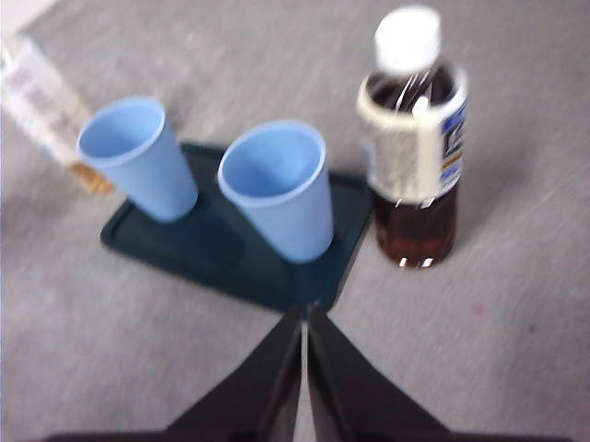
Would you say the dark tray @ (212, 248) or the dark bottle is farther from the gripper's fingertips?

dark tray

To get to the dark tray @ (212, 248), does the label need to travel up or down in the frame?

down

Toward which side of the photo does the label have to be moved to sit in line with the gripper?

left

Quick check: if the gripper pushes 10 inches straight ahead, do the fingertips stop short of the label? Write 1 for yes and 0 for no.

0

